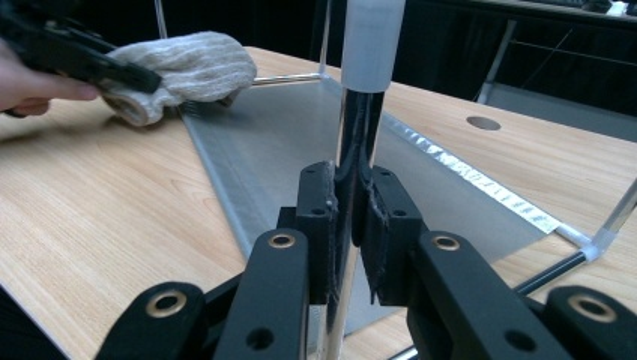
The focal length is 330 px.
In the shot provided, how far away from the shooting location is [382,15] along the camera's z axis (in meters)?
0.072

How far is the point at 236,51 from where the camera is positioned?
1.351 ft

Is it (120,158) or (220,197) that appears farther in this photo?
(120,158)

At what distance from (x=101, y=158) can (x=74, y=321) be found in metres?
0.198

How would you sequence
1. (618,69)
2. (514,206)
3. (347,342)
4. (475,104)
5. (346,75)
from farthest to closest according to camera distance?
(618,69) > (475,104) > (514,206) > (347,342) > (346,75)

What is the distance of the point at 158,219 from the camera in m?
0.269

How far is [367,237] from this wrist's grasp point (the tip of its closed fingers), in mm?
25

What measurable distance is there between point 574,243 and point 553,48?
63.20 inches

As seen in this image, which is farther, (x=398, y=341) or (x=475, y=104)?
(x=475, y=104)

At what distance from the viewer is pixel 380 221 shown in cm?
8.0

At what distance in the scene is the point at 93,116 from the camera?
416mm

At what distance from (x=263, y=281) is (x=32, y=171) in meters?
0.366

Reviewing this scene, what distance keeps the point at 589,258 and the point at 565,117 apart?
5.111ft

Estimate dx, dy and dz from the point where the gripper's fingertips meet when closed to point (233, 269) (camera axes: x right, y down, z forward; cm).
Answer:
(-6.9, 5.8, 12.1)

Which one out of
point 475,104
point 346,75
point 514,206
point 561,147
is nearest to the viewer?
point 346,75

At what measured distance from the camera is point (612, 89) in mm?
1468

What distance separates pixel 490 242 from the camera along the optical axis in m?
0.275

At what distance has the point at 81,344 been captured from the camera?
18.3 centimetres

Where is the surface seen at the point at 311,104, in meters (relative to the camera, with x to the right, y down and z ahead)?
(-0.009, -0.116, 0.500)

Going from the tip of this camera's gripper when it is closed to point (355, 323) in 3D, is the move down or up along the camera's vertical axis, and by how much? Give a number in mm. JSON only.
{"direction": "down", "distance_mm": 84}

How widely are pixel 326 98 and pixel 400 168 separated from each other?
21.5 centimetres

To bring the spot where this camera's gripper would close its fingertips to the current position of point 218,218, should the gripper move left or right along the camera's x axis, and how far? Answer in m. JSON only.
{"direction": "left", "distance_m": 0.093}

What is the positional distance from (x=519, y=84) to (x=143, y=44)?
173.1cm

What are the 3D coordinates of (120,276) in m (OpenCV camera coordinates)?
(-0.135, 0.066, 0.222)

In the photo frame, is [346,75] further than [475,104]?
No

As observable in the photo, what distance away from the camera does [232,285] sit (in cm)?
7.1

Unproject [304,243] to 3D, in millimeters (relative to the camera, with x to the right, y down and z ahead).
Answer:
(-3, 14, 71)
